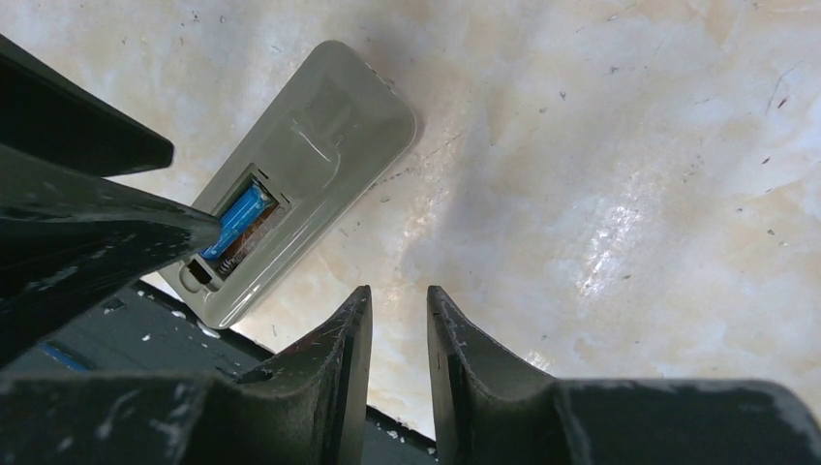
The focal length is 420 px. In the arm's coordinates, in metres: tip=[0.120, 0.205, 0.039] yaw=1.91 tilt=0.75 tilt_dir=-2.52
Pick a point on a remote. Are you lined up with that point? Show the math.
Remote: at (311, 165)
Spot straight below the gripper: (418, 273)
Offset right in the image ≈ -0.037 m
Offset up in the image ≈ 0.045 m
Image right, in the arm's axes = (cos(yaw), sin(yaw)) = (cos(1.91), sin(1.91)) = (-0.333, 0.943)
Image up, in the arm's axes = (-sin(yaw), cos(yaw)) = (-0.943, -0.333)
Move = offset right * image right + offset up * image up = -0.037 * (-0.333, 0.943) + 0.045 * (-0.943, -0.333) = (-0.030, -0.050) m
New position = tip + move = (0.120, 0.205) + (-0.030, -0.050) = (0.090, 0.155) m
Distance to move = sqrt((-0.030)^2 + (-0.050)^2) = 0.058 m
Lined up (within 0.02 m)? 0.058 >= 0.02, so no
